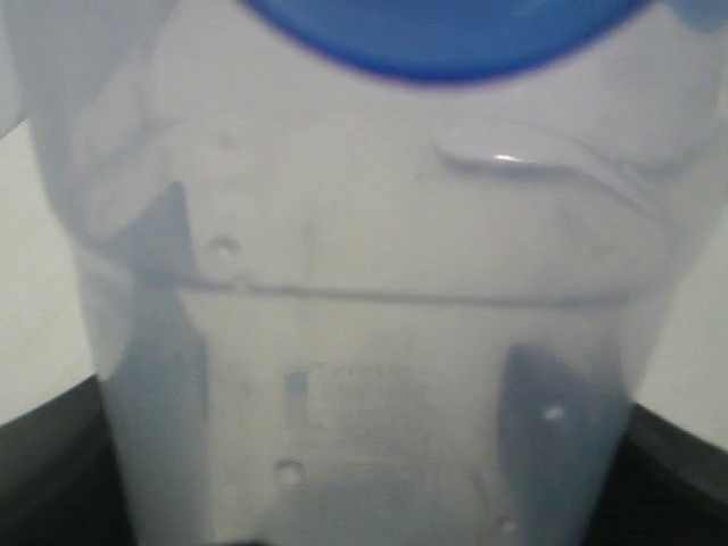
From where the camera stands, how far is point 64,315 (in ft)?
0.803

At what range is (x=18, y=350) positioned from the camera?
0.234 m

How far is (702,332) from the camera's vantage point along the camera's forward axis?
0.630 feet

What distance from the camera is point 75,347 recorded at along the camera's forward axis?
0.758 feet

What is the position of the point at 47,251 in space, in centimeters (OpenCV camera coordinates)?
(-15.4, 0.2, 27.7)

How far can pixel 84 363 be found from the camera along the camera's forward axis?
0.737 ft

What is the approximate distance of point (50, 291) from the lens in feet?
0.843

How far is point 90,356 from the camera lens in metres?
0.226

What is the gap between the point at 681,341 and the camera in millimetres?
191

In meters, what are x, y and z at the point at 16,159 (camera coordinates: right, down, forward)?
(-0.210, -0.053, 0.344)

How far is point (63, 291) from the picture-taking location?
0.256 metres

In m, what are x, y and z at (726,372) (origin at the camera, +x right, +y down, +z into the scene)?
(0.116, 0.040, 0.181)
